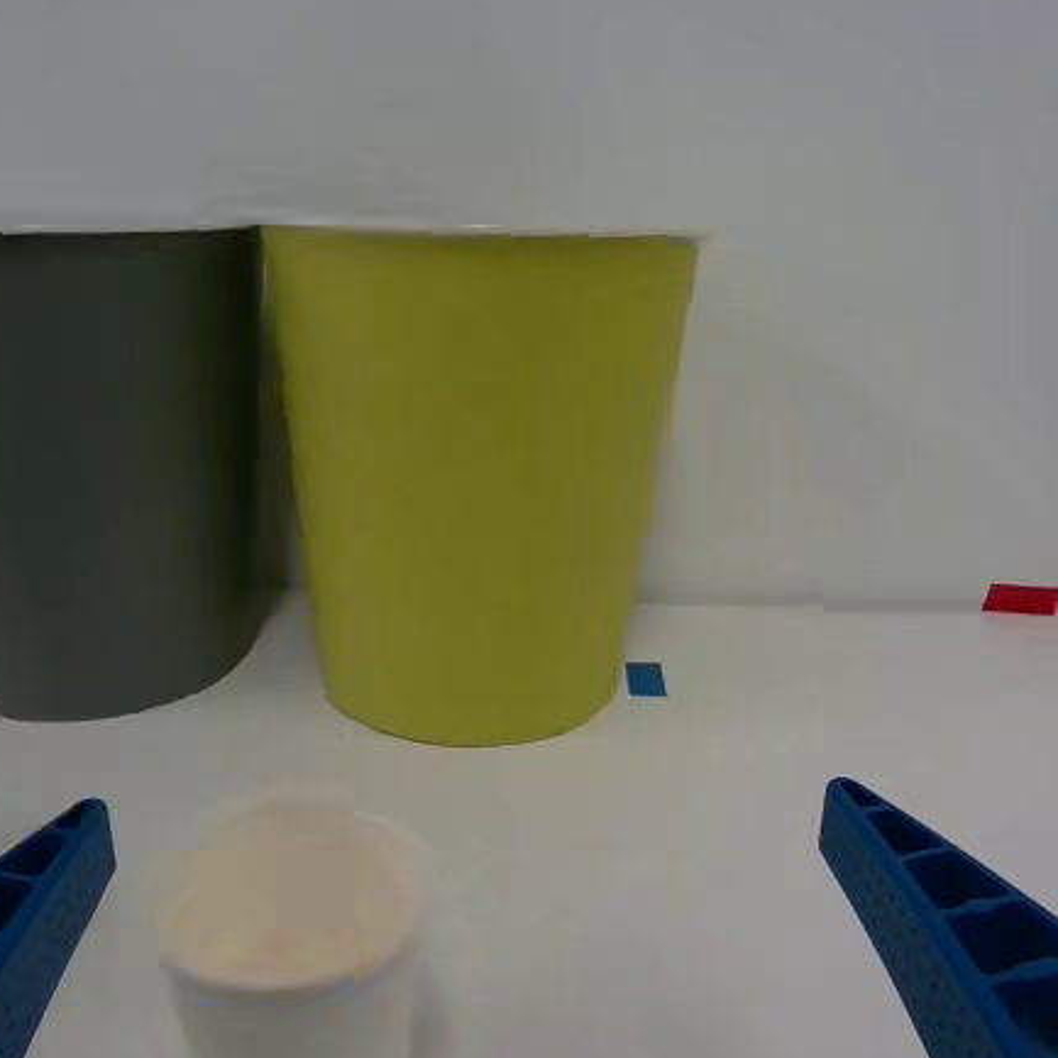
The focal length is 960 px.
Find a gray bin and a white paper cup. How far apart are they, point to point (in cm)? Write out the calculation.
Gray bin: pixel (69, 475), depth ~ 41.2 cm
White paper cup: pixel (335, 1056), depth ~ 21.3 cm
Gap in the image plane ~ 20.2 cm
Depth gap = 41.2 - 21.3 = 19.9 cm
Total distance = sqrt(gap in the image plane**2 + depth gap**2) = sqrt(20.2**2 + 19.9**2) = 28.4 cm
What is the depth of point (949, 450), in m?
0.559
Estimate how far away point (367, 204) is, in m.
0.526
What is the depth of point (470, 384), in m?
0.371
